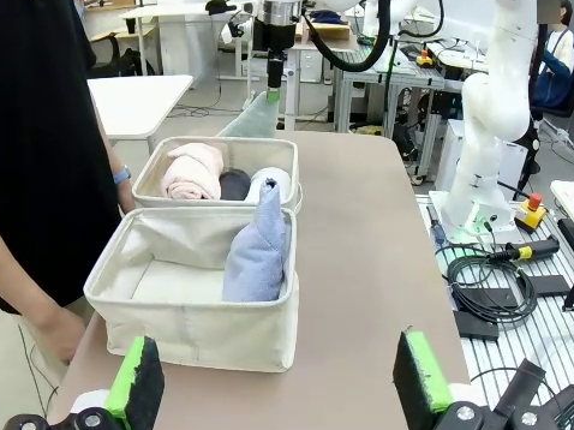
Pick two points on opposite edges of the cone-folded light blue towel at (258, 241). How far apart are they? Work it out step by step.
True span ≈ 7.5 cm
Edge pixels: (234, 238), (284, 246)
Span in pixels = √((284 - 234)² + (246 - 238)²) = 51 px
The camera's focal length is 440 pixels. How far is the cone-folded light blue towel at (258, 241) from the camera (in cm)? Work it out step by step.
Depth = focal length · true span / span in pixels = 440 · 7.5 / 51 = 64.7 cm
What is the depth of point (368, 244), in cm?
82.4
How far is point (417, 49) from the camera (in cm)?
240.9
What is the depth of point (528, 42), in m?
0.750
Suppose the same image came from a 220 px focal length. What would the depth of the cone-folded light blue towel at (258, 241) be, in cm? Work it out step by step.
Depth = focal length · true span / span in pixels = 220 · 7.5 / 51 = 32.4 cm
